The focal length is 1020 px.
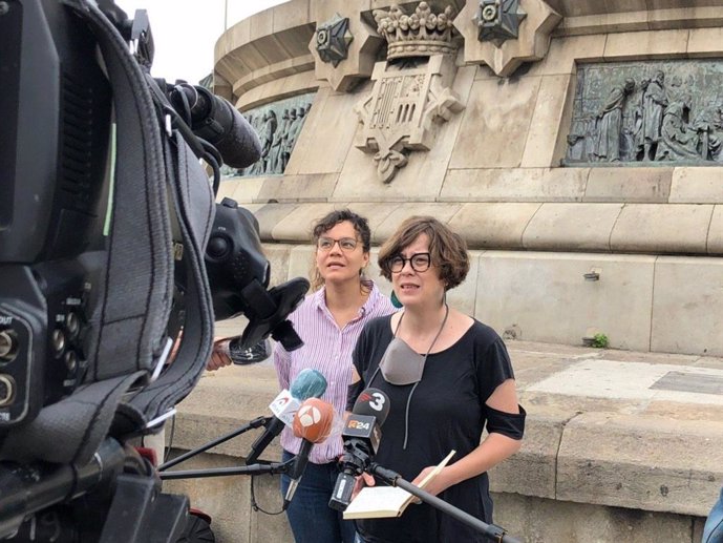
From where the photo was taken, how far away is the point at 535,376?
610 cm

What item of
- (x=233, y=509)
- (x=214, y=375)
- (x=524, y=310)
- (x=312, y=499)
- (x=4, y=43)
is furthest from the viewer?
(x=524, y=310)

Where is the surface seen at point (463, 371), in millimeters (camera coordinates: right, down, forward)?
(316, 310, 3154)

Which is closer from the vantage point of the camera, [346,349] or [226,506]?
[346,349]

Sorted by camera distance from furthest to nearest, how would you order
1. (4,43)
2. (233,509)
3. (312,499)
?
(233,509) > (312,499) > (4,43)

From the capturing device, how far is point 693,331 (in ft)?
26.5

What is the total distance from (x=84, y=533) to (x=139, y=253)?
453mm

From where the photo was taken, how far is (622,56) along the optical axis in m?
9.49

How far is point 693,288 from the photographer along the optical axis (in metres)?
8.14

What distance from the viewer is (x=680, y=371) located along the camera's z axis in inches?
265

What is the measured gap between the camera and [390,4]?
10.6m

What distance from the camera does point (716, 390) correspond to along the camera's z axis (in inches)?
225

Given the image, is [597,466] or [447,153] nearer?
[597,466]

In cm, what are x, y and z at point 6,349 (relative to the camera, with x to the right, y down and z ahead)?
(-45, 10, 130)

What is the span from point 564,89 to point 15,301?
8792mm

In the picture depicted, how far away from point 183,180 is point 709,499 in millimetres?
2889

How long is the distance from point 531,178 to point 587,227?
91 cm

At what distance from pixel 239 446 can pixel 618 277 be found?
453 cm

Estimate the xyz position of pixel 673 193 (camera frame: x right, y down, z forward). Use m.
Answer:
(2.69, -0.67, 8.75)

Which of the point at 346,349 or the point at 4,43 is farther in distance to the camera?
the point at 346,349

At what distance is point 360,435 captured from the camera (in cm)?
282

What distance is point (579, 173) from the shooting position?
9.26 meters

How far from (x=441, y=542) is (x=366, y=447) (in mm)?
466
